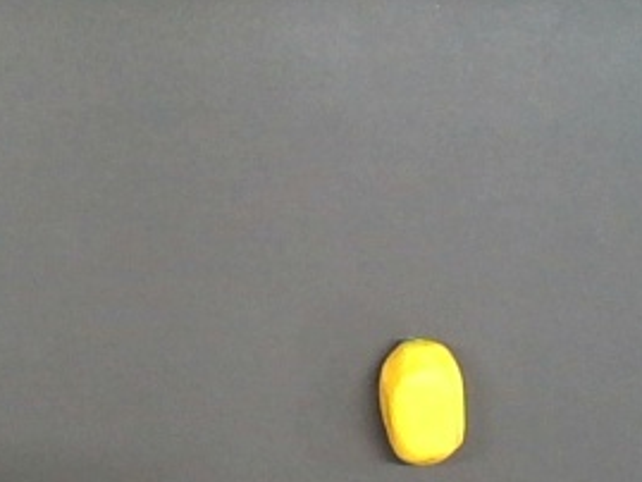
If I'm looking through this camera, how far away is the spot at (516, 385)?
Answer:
approx. 60.6 cm
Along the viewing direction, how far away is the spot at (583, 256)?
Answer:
approx. 60.4 cm
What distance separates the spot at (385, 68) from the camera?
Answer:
approx. 58.6 cm
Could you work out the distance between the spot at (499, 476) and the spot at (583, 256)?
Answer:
approx. 15.3 cm
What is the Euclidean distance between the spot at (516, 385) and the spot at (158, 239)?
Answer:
approx. 25.0 cm
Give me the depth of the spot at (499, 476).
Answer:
approx. 60.8 cm
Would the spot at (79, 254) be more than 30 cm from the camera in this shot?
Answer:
yes
